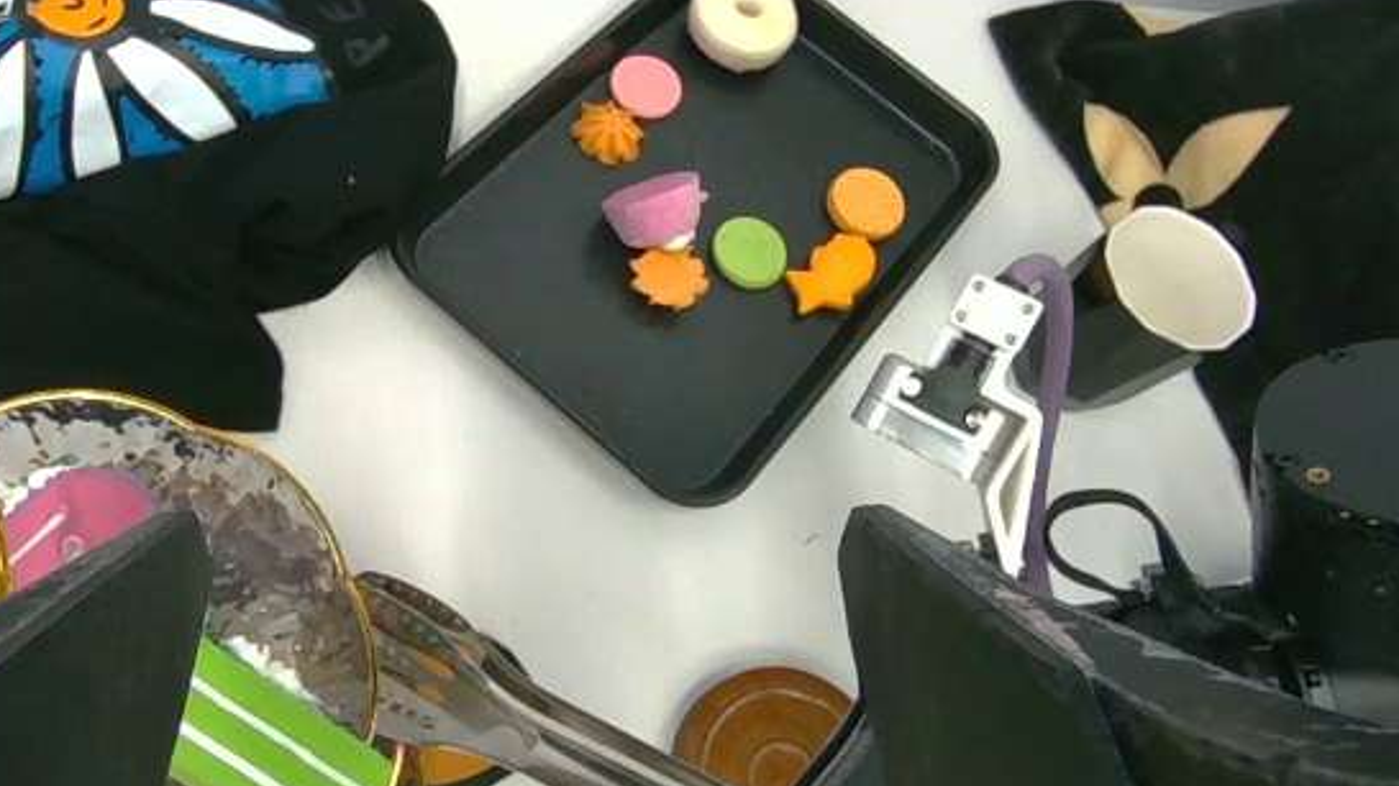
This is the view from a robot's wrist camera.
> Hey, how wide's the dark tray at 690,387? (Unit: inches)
about 9.4 inches
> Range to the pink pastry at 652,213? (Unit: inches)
about 24.0 inches
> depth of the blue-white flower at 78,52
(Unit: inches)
about 20.5 inches
